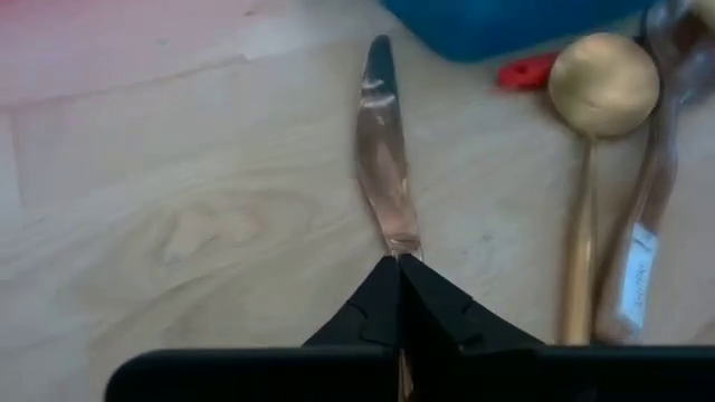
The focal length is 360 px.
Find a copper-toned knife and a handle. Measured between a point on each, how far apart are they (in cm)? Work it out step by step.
Copper-toned knife: at (383, 156), depth: about 12.5 cm
Handle: at (393, 248), depth: about 11.0 cm
Gap in the image plane: about 3.0 cm
Depth gap = 12.5 - 11.0 = 1.5 cm
Straight-line distance = sqrt(gap in the image plane^2 + depth gap^2) = sqrt(3.0^2 + 1.5^2) = 3.4 cm
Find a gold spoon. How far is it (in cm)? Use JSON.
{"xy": [599, 101], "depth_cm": 14.1}
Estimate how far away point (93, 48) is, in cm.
15.7
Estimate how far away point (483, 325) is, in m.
0.064
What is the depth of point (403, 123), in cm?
13.6
